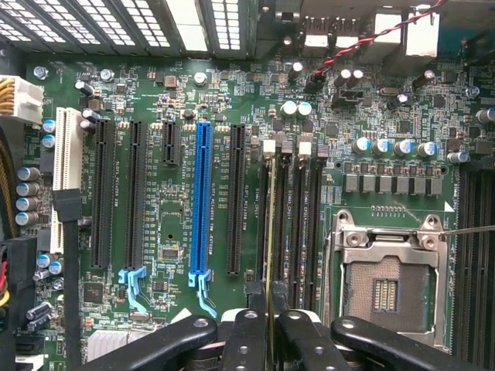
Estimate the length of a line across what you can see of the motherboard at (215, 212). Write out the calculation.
Actual span ≈ 26.9 cm
Opposite edges: (24, 213), (457, 211)
Apparent span = √((457 − 24)² + (213 − 211)²) = 433 px
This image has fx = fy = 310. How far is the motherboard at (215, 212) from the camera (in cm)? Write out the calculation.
Depth = focal length × actual span / apparent span = 310 × 26.9 / 433 = 19.3 cm
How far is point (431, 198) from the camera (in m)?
0.190
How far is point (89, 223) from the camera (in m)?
0.185
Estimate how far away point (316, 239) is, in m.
0.186
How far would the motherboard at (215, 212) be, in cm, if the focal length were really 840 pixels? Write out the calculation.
Depth = focal length × actual span / apparent span = 840 × 26.9 / 433 = 52.2 cm
